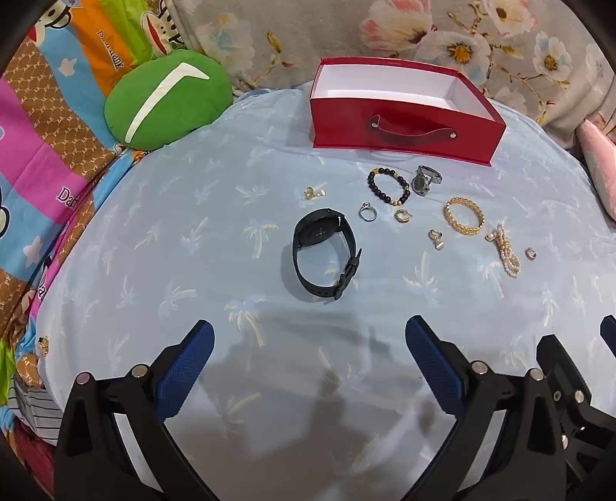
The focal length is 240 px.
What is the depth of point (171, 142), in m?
0.484
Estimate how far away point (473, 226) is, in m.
0.240
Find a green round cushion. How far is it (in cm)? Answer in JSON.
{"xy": [178, 93], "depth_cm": 43.7}
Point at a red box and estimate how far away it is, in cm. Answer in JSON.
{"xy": [366, 103], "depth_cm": 28.3}
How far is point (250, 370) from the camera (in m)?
0.176
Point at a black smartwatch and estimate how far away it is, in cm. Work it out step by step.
Position in the image: (322, 223)
Edges: (317, 296), (333, 210)
Size in pixels = sqrt((333 - 317)^2 + (296 - 210)^2) = 87 px
Real size: about 8.0 cm
Distance = focal length * real size / size in pixels = 240 * 8.0 / 87 = 22.1 cm
